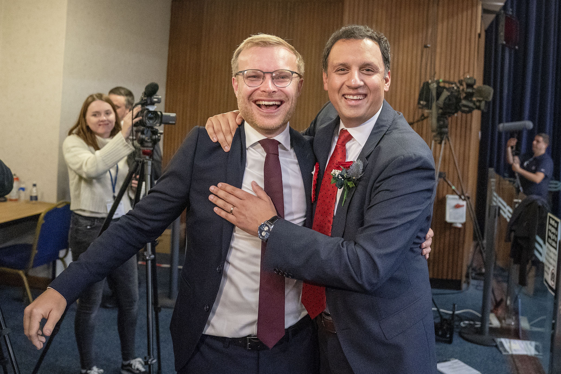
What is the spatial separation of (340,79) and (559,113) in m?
5.09

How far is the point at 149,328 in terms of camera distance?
210cm

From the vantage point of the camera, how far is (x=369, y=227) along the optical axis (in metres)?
1.17

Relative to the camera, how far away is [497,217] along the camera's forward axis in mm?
3615

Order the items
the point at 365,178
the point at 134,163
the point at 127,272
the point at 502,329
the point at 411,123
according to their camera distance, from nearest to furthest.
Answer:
the point at 365,178 < the point at 134,163 < the point at 127,272 < the point at 502,329 < the point at 411,123

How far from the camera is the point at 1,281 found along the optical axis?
4.13 m

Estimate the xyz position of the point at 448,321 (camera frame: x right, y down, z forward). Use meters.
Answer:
(1.37, 1.10, 3.57)

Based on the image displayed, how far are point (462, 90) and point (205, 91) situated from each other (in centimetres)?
364

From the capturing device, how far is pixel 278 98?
138 centimetres

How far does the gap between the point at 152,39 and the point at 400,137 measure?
5.43 metres

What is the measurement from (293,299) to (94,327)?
1.64m

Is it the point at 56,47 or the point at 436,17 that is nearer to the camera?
the point at 56,47

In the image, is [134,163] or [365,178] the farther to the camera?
[134,163]

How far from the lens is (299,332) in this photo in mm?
1412

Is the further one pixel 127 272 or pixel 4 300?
pixel 4 300

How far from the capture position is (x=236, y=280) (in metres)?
1.34

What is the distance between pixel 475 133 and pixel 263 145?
432cm

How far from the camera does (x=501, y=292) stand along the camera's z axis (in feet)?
13.2

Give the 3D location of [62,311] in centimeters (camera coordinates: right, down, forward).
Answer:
(-57, 33, 114)

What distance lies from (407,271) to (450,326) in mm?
2574

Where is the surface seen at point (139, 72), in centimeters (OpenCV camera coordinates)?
(-181, -147, 562)

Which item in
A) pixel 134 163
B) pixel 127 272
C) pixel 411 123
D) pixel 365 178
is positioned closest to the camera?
pixel 365 178

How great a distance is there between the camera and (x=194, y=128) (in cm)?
142
